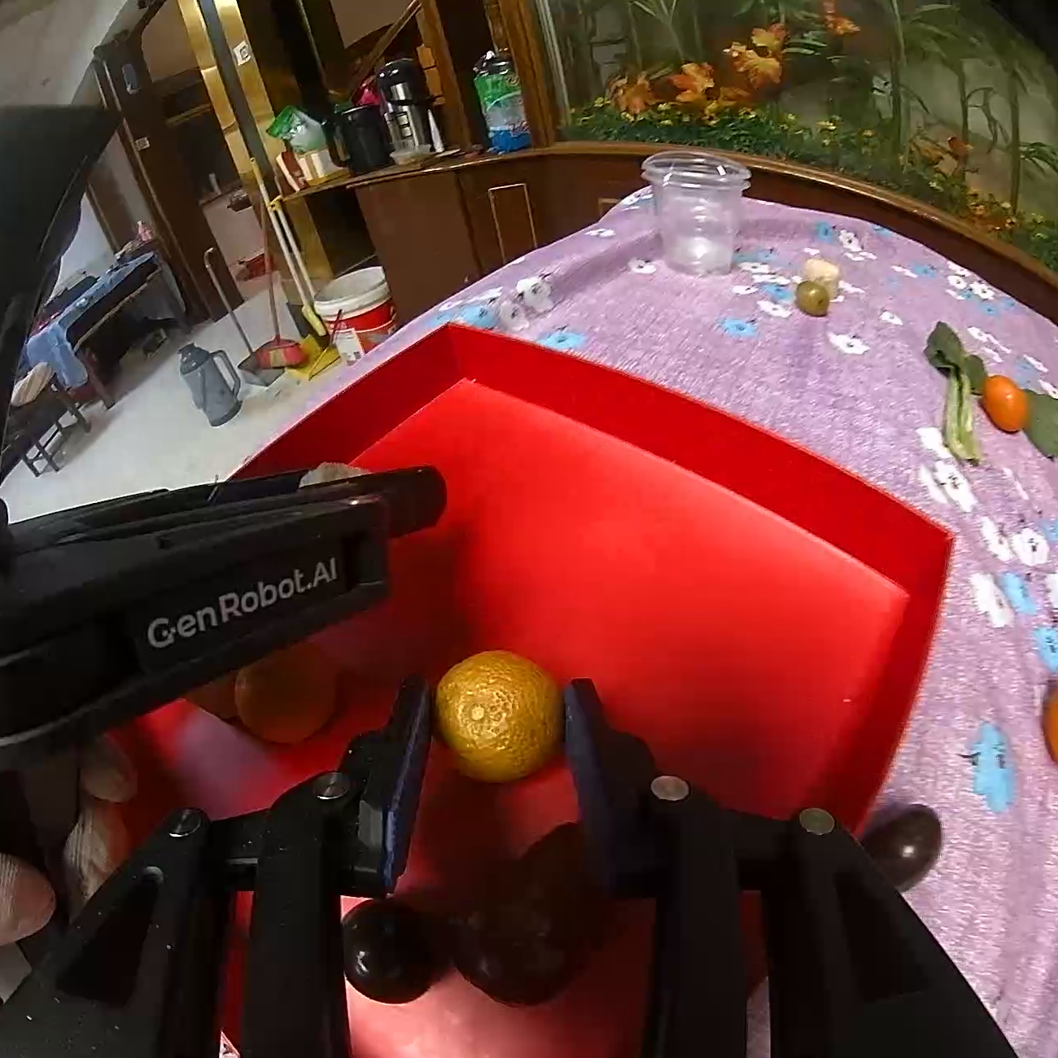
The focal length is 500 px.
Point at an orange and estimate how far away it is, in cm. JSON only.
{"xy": [496, 703], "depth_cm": 11.0}
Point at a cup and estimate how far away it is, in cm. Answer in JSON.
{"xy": [695, 189], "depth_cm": 24.3}
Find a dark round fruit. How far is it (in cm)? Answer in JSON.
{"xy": [392, 964], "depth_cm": 8.4}
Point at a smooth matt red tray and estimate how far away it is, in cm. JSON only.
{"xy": [745, 601], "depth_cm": 14.5}
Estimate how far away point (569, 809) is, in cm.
11.9
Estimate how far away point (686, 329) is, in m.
0.25
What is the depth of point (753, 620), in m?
0.14
